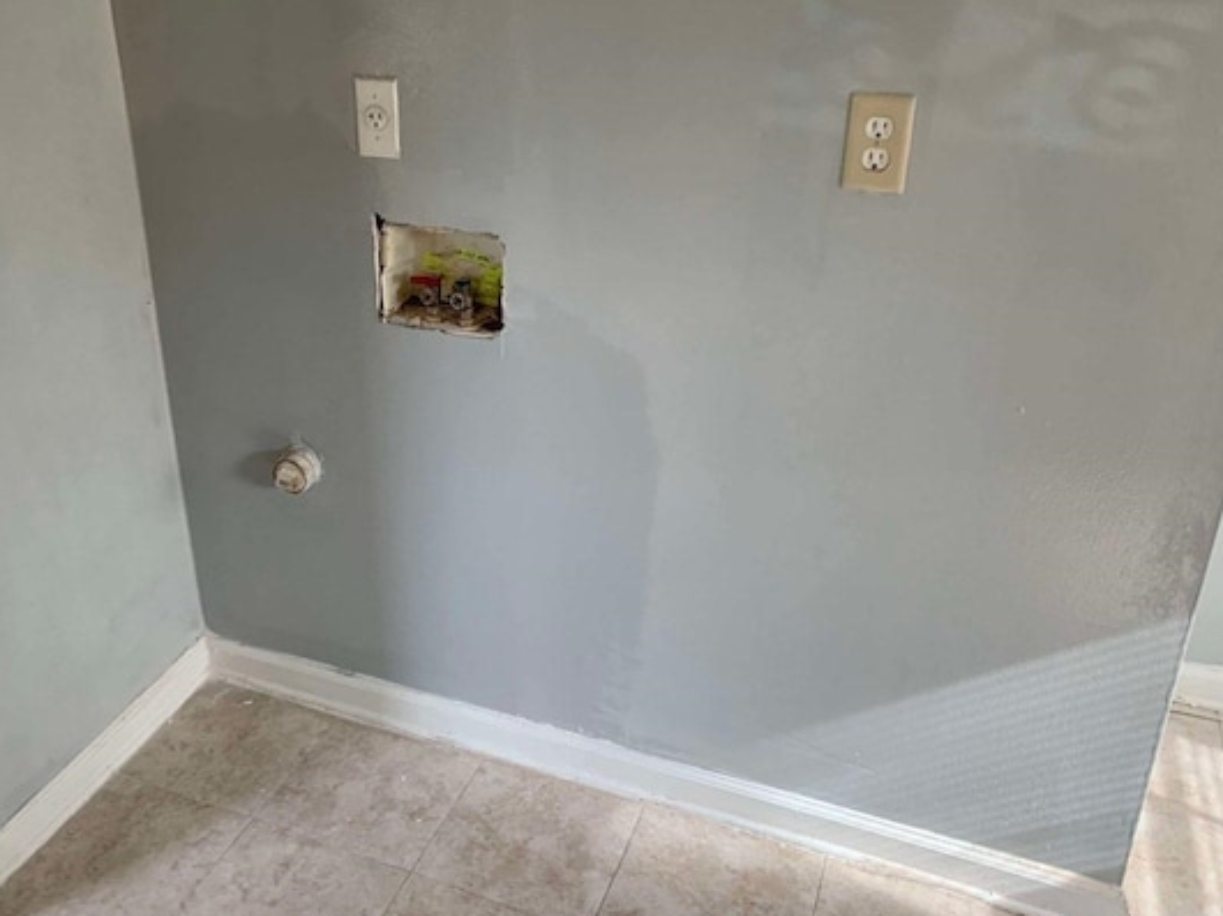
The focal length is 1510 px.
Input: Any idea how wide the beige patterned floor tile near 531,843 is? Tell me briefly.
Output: 27 centimeters wide.
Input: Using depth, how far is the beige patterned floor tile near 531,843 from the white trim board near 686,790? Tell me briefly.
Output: Roughly 23 centimeters in a straight line.
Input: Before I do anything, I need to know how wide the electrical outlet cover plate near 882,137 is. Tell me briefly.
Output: Around 7 centimeters across.
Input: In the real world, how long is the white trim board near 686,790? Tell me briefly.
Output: Roughly 135 centimeters.
